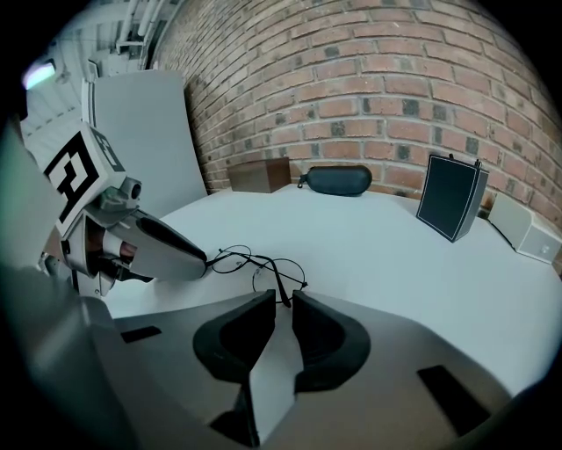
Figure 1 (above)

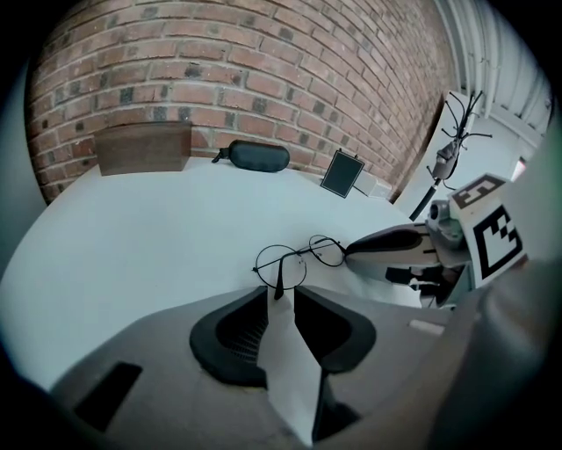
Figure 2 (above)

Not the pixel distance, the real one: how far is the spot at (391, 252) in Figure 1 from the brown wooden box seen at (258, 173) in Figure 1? about 37.4cm
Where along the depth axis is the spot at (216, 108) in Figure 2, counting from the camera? about 26.0cm
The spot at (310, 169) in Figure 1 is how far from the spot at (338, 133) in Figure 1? about 13.6cm
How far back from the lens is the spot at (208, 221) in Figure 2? about 15.7cm
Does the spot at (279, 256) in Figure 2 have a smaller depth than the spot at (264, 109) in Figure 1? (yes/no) yes
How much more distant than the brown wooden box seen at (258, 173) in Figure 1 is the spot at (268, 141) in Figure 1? about 6.3cm
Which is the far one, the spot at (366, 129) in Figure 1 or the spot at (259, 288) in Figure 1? the spot at (366, 129) in Figure 1
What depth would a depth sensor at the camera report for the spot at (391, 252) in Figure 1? about 13.9cm
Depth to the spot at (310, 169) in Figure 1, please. about 33.7cm
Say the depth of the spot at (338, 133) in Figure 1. about 31.0cm
